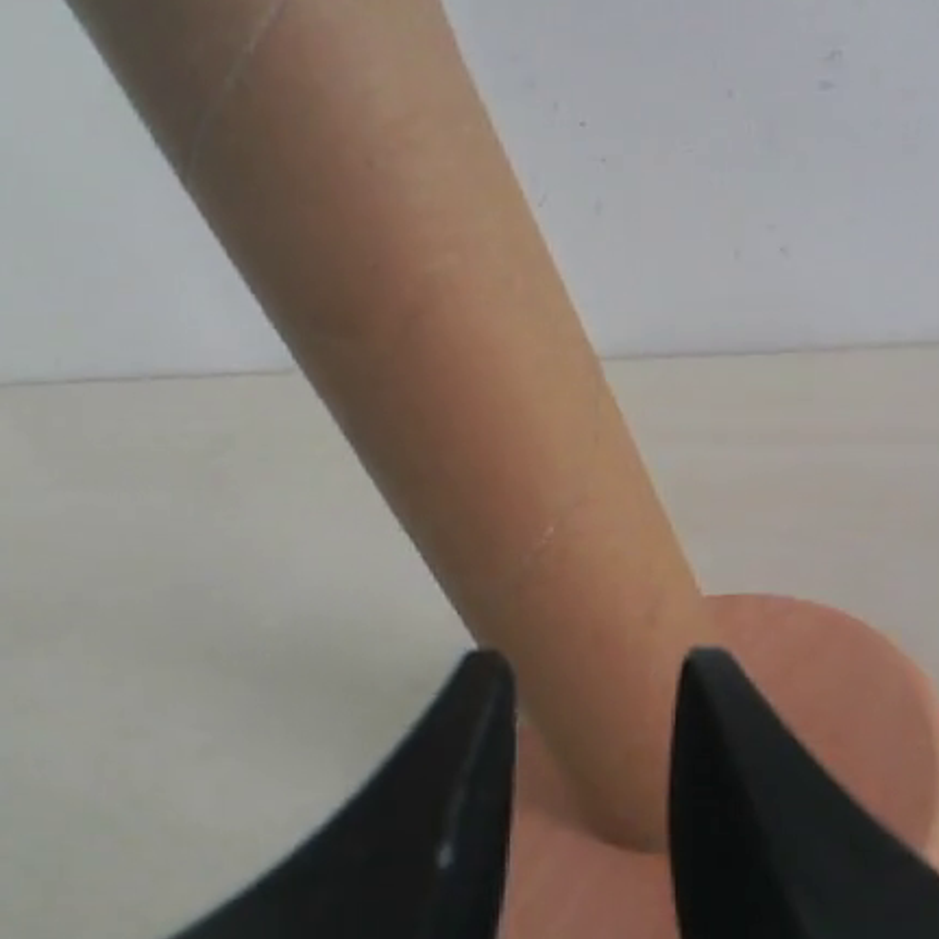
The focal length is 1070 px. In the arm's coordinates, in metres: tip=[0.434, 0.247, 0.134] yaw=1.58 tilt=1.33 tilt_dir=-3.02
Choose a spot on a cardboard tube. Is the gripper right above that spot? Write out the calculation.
Cardboard tube: pixel (308, 99)
Where the gripper would land: below the picture
Offset right in the picture ~ -0.017 m
Offset up in the picture ~ 0.066 m
Picture right, in the arm's axes = (cos(yaw), sin(yaw)) = (cos(1.58), sin(1.58)) = (-0.009, 1.000)
Picture up, in the arm's axes = (-sin(yaw), cos(yaw)) = (-1.000, -0.009)
Move = offset right * picture right + offset up * picture up = -0.017 * (-0.009, 1.000) + 0.066 * (-1.000, -0.009) = (-0.066, -0.018) m
Target = tip + move = (0.434, 0.247) + (-0.066, -0.018) = (0.368, 0.229) m
Distance to move = sqrt((-0.066)**2 + (-0.018)**2) = 0.068 m
Lined up (within 0.02 m)? 0.068 >= 0.02, so no
